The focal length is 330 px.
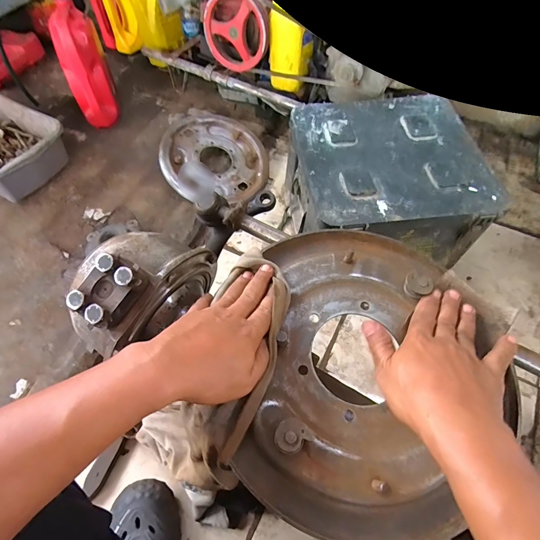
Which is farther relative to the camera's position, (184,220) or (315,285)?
(184,220)

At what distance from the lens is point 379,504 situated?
10.86 inches

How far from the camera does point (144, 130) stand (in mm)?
1003

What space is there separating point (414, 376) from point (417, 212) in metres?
0.434

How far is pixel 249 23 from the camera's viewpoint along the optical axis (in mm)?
848

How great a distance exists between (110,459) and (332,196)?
623 mm

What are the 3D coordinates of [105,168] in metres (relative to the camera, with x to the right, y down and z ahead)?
(-0.468, -0.288, 0.936)

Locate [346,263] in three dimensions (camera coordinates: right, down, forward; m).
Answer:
(0.085, -0.007, 0.382)

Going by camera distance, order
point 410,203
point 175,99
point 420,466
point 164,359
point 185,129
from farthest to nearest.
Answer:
point 175,99 > point 185,129 > point 410,203 > point 420,466 > point 164,359

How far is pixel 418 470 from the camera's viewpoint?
285mm

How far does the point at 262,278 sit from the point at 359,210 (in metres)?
0.349

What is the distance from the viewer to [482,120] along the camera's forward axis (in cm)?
107.0

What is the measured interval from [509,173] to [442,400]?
0.967 meters

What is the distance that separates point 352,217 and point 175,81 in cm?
77.5

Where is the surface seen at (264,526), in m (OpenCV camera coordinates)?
(-0.009, 0.432, 0.543)

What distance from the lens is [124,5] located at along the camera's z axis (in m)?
1.008

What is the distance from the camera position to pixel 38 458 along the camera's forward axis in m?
0.192

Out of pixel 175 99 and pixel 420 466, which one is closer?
pixel 420 466

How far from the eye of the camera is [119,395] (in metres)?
0.216

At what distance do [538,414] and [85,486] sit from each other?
0.849 meters

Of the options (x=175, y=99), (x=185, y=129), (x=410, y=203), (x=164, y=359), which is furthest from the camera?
(x=175, y=99)

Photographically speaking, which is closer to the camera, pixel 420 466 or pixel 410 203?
pixel 420 466

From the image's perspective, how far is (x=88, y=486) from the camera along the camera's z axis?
539 millimetres
